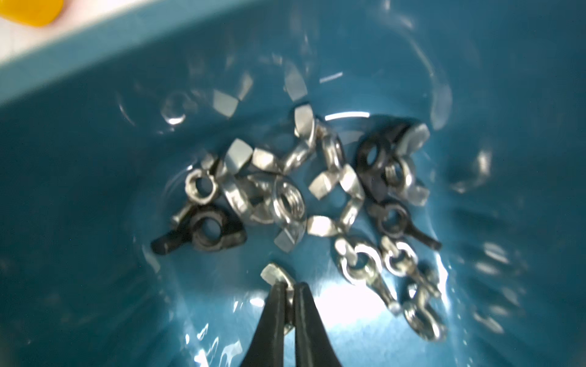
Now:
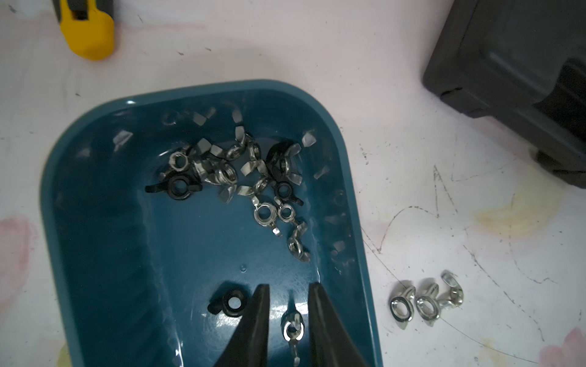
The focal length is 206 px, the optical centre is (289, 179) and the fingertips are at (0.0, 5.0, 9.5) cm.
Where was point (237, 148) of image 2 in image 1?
[302, 153]
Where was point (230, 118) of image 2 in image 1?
[282, 92]
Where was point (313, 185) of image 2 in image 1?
[451, 202]
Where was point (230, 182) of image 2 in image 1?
[294, 216]
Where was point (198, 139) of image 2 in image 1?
[228, 142]
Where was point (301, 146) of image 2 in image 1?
[430, 129]
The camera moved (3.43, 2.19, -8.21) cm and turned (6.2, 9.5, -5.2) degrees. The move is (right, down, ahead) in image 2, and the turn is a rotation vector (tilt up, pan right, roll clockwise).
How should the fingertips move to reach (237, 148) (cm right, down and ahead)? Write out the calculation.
Match in image 1: (302, 153)
Lens distortion: small
Without the rotation = (302, 153) rotated by (-6.2, -9.5, 5.2) degrees = (269, 175)
Disparity in x = 269 - 237 = 32 px
Pixels from centre = 269 - 289 = -20 px
Depth = (focal length × move right - pixels from centre × move ahead) / disparity = (206 × 3.43 - (-20) × (-8.21)) / 32 = (706.58 - 164.2) / 32 = 542.38 / 32 = 16.9 cm
Right of the camera ≈ -4.3 cm
Down from the camera ≈ -2.4 cm
Offset = (right, down, depth) - fingertips = (-4.3, -2.4, 16.9) - (0.0, 5.0, 9.5) = (-4.3, -7.4, 7.4) cm
If I closed now, would that point be between the fingertips? no
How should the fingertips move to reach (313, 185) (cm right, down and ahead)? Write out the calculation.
Match in image 1: (451, 202)
Lens distortion: small
Without the rotation = (451, 202) rotated by (-6.2, -9.5, 5.2) degrees = (401, 233)
Disparity in x = 401 - 313 = 88 px
Pixels from centre = 401 - 289 = 112 px
Depth = (focal length × move right - pixels from centre × move ahead) / disparity = (206 × 3.43 - 112 × (-8.21)) / 88 = (706.58 - (-919.52)) / 88 = 1626.1 / 88 = 18.5 cm
Right of the camera = (x - centre x) × depth / focal length = (313 - 289) × 18.5 / 206 = 2.2 cm
Down from the camera = (y - centre y) × depth / focal length = (185 - 179) × 18.5 / 206 = 0.5 cm
Offset = (right, down, depth) - fingertips = (2.2, 0.5, 18.5) - (0.0, 5.0, 9.5) = (2.2, -4.5, 9.0) cm
If I closed now, would that point be between the fingertips? no
